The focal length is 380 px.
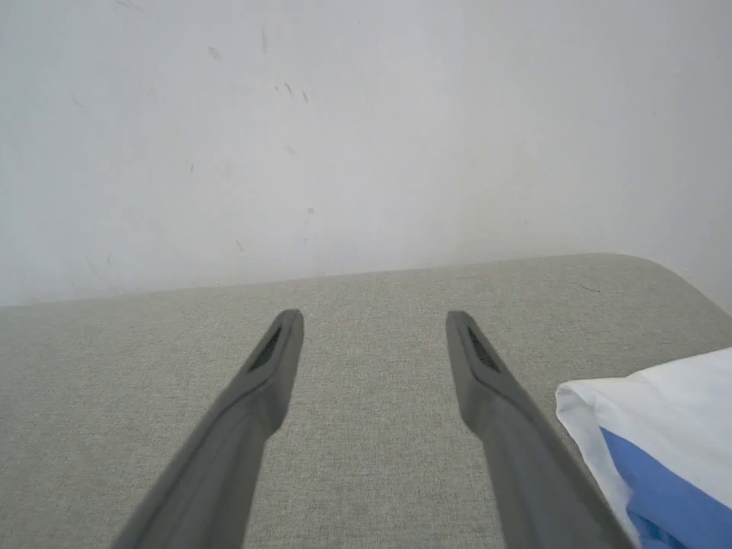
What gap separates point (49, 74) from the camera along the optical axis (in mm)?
472

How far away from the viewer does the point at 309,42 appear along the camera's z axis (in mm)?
444

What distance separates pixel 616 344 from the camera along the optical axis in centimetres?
31.4

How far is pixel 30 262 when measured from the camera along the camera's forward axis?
635 millimetres

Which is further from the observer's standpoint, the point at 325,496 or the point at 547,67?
the point at 547,67

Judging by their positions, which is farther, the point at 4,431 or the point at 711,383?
the point at 4,431

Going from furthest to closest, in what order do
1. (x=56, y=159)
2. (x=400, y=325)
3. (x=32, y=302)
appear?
(x=32, y=302), (x=56, y=159), (x=400, y=325)

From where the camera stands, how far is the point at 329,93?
47.3 centimetres

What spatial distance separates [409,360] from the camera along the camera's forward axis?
31.8cm

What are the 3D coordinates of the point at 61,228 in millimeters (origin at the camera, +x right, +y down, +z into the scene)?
(-484, -73, 596)

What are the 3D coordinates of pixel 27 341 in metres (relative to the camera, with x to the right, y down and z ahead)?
(-0.380, 0.075, 0.418)

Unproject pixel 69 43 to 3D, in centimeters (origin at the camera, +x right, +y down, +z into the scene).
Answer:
(-36.6, -28.5, 45.2)

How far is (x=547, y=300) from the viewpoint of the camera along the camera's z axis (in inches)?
14.73

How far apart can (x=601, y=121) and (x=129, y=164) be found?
64.7 centimetres

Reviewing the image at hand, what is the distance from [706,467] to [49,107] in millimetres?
748

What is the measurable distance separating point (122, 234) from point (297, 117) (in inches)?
13.53

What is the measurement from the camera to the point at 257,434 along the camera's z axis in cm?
7.8

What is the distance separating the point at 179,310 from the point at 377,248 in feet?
0.95

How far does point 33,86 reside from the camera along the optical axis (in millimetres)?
481

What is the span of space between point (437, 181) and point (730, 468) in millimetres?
428

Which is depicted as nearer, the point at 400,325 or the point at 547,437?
the point at 547,437

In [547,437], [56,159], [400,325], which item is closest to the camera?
[547,437]

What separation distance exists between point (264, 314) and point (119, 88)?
0.36 metres
